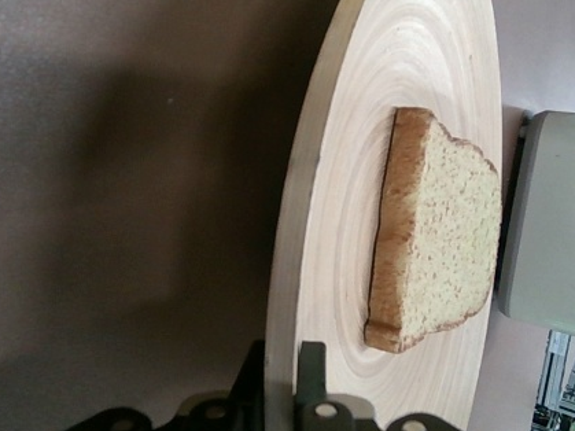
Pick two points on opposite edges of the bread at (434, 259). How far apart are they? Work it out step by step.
Physical size ~ 10.3 cm
Endpoints: (425, 335), (450, 136)
Size in the image = sqrt((450 - 425)**2 + (335 - 136)**2) = 201 px
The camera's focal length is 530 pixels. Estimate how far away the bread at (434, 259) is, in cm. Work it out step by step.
Depth = focal length * physical size / size in the image = 530 * 10.3 / 201 = 27.2 cm
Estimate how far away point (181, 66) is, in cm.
16.9
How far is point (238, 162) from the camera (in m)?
0.20
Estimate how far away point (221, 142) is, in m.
0.19
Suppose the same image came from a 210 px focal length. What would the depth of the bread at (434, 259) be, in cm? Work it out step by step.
Depth = focal length * physical size / size in the image = 210 * 10.3 / 201 = 10.8 cm
